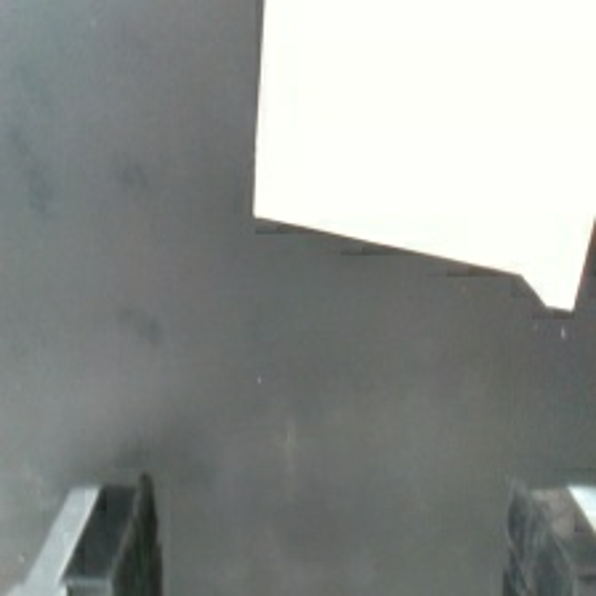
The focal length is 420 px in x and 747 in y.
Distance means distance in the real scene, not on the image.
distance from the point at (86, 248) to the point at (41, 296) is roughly 19 mm
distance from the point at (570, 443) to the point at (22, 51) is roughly 214 mm
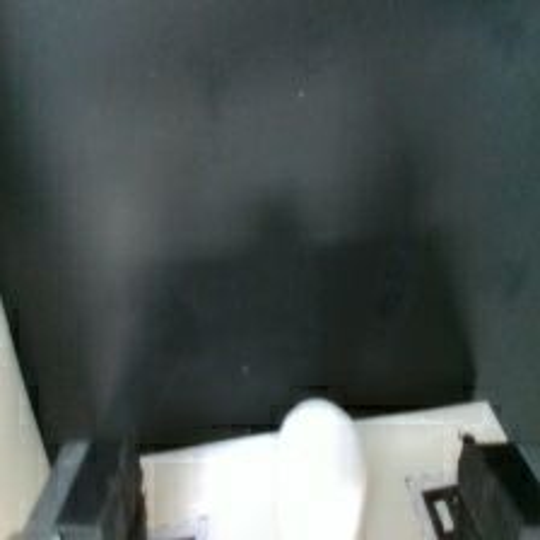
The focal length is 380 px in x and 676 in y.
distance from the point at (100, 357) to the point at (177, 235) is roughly 28 mm
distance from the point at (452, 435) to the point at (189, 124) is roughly 79 mm
